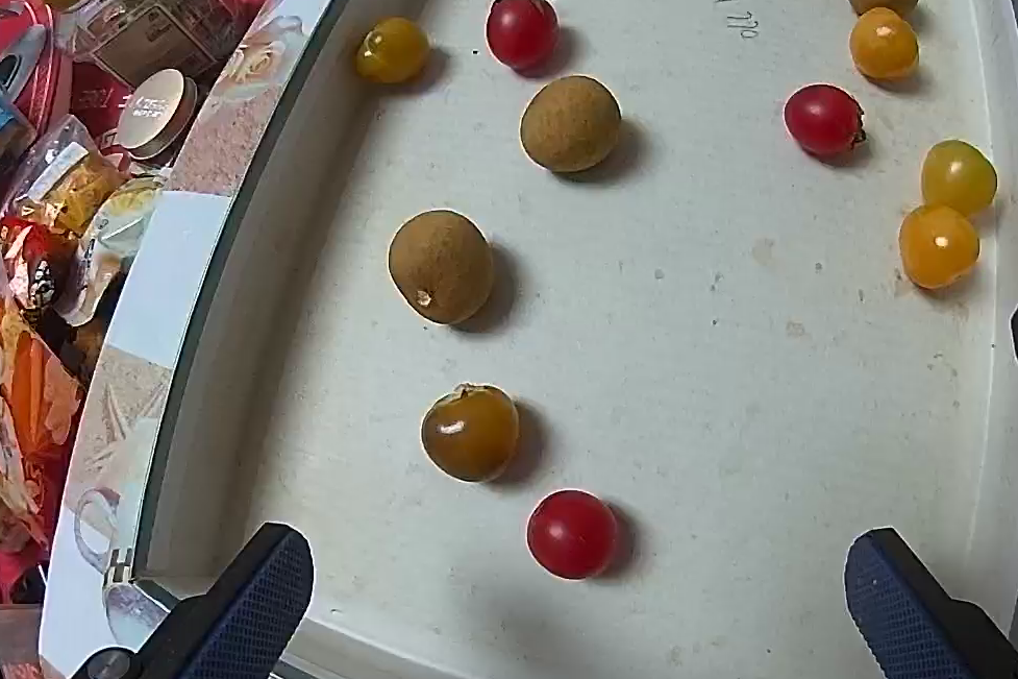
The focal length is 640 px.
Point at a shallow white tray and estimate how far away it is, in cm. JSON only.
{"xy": [716, 344], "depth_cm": 15.8}
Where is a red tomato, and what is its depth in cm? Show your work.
Pixel: (571, 528)
Edge pixels: (527, 535), (617, 535)
Span in the image = 617 - 527 = 90 px
Real span: about 2.0 cm
Depth = focal length * real span / span in the image = 640 * 2.0 / 90 = 14.2 cm
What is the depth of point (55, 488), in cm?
30.0
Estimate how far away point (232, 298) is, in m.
0.158
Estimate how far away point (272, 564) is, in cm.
8.9
